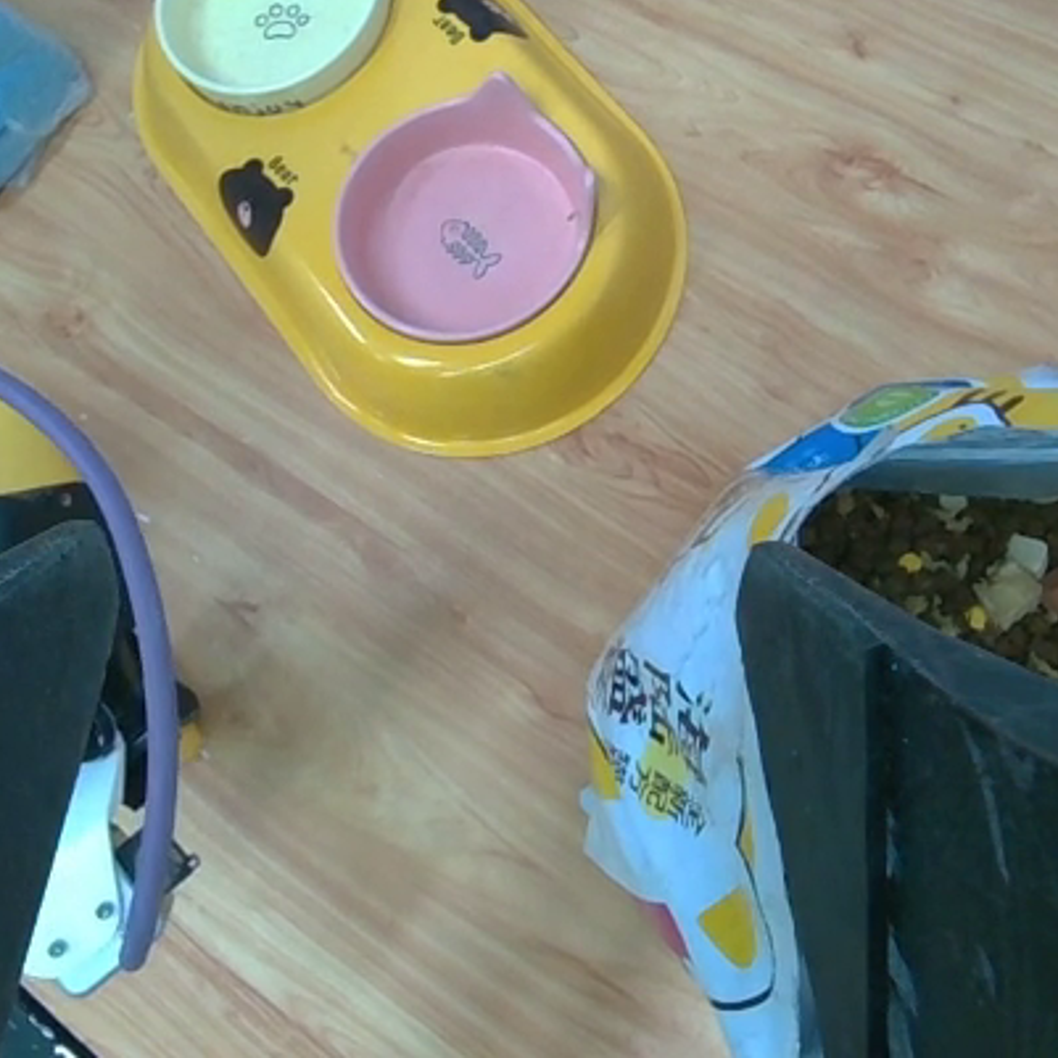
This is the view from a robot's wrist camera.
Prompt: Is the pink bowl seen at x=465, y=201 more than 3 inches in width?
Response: yes

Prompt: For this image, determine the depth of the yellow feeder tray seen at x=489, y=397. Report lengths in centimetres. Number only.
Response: 54

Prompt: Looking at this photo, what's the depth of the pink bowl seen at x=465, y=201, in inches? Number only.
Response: 23

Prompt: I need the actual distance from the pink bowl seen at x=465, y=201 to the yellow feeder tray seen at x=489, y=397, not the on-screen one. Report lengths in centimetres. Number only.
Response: 11

